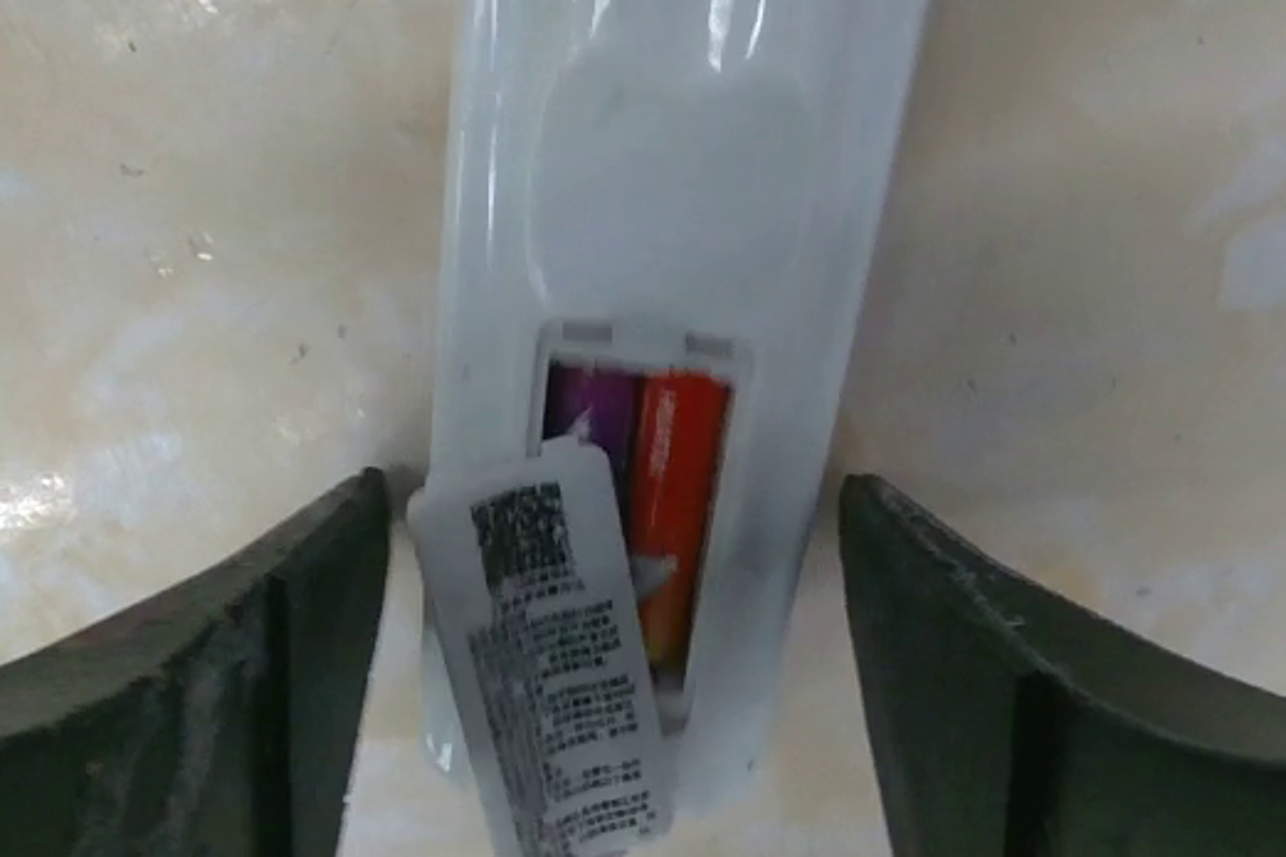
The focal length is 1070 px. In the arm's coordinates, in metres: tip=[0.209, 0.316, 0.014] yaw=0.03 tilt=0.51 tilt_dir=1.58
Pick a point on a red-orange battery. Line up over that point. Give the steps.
Red-orange battery: pixel (675, 465)
Going straight down, the gripper lands at: (614, 502)
Offset right in the image ≈ 0.007 m
Offset up in the image ≈ 0.017 m
Image right, in the arm's axes = (cos(yaw), sin(yaw)) = (cos(0.03), sin(0.03)) = (1.000, 0.030)
Image up, in the arm's axes = (-sin(yaw), cos(yaw)) = (-0.030, 1.000)
Move = offset right × image right + offset up × image up = 0.007 × (1.000, 0.030) + 0.017 × (-0.030, 1.000) = (0.006, 0.017) m
New position = tip + move = (0.209, 0.316) + (0.006, 0.017) = (0.215, 0.333) m
Distance to move = √(0.006² + 0.017²) = 0.018 m
Lined up to begin with (within 0.02 m)? 0.018 < 0.02, so yes
